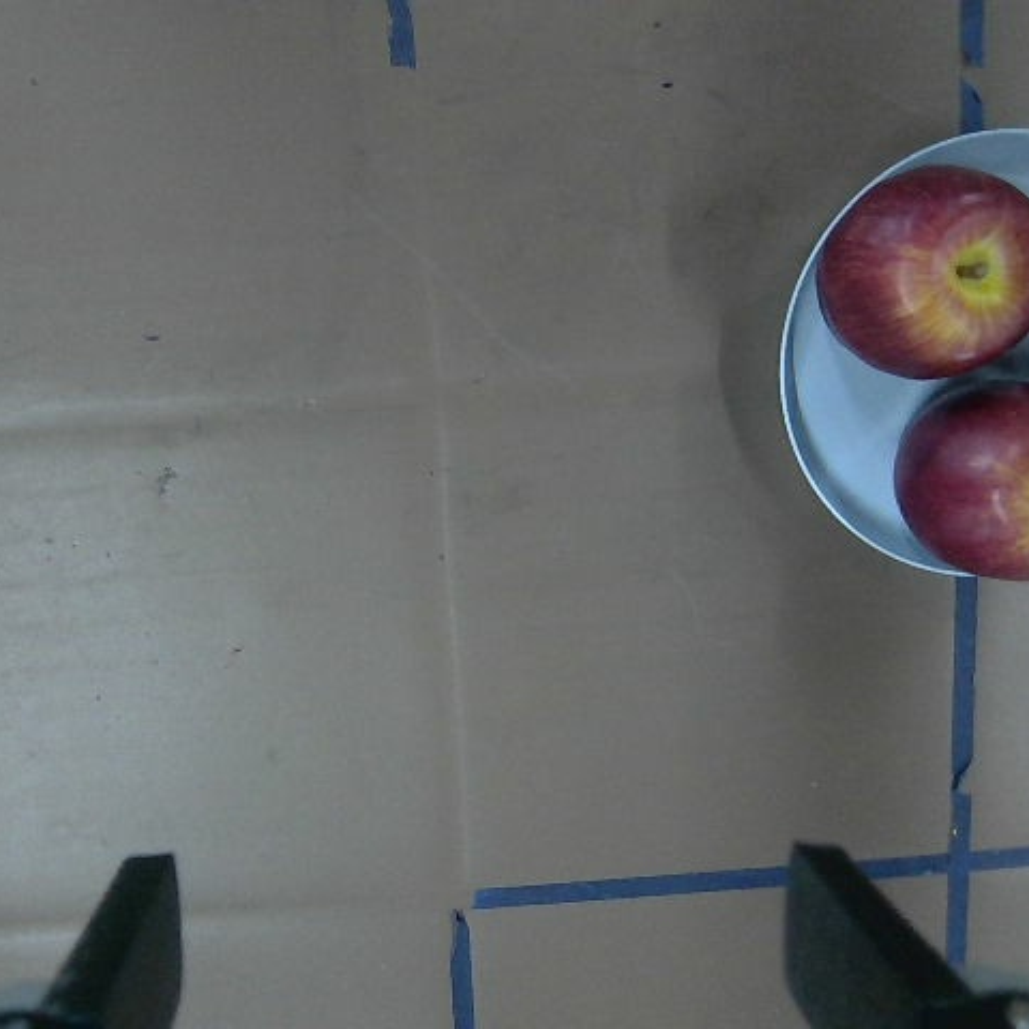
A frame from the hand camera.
The true width of the apple at (935, 266) is 7.7 cm.
In this image, the depth of the apple at (935, 266) is roughly 35.6 cm.
